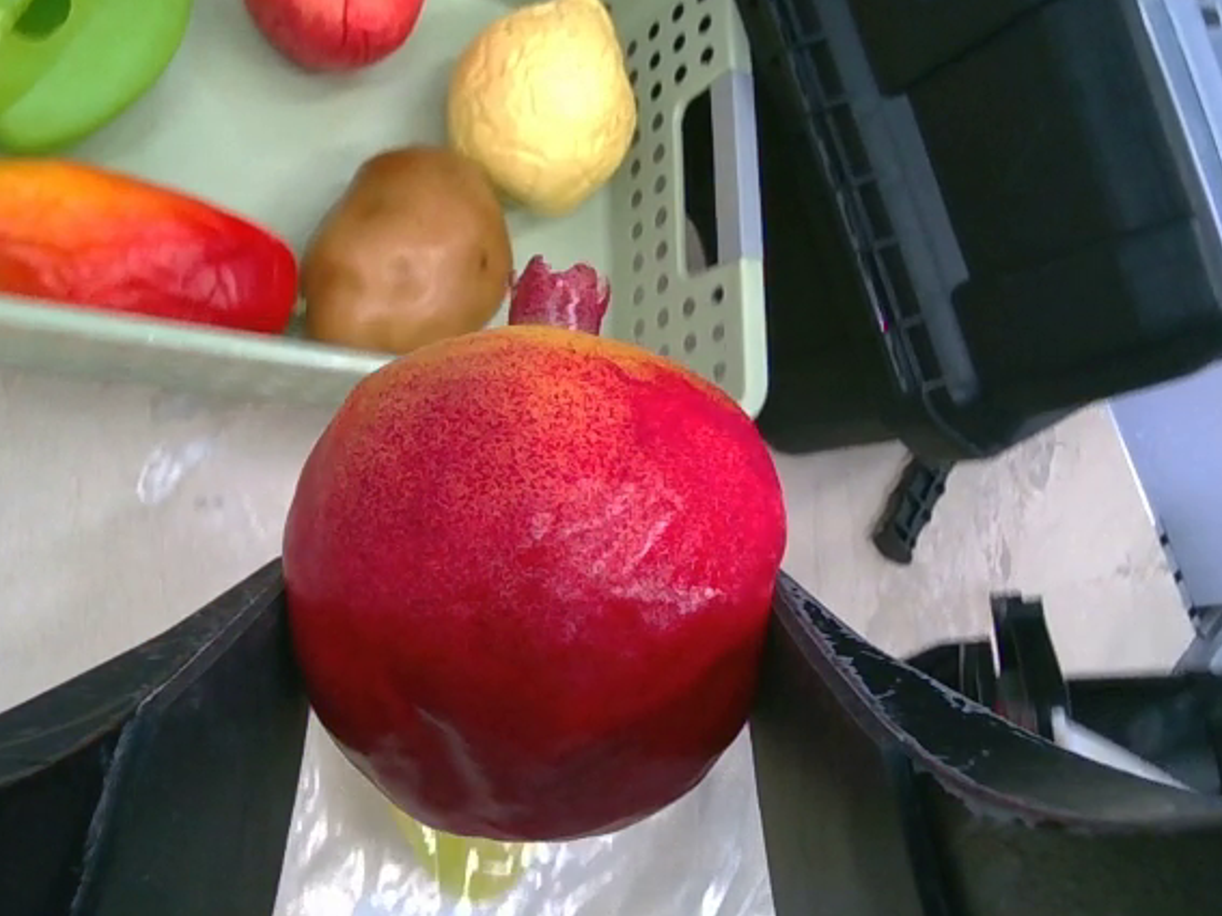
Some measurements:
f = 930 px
**In a depth map where nearer surfaces are rendered brighter, which of the yellow pear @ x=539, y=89 or the red fruit @ x=533, y=533 would appear brighter?**
The red fruit.

**If a point cloud filter discards everything nearer than a cutoff distance, which of the red fruit @ x=533, y=533 or the yellow pear could survive while the other is cut?**
The yellow pear.

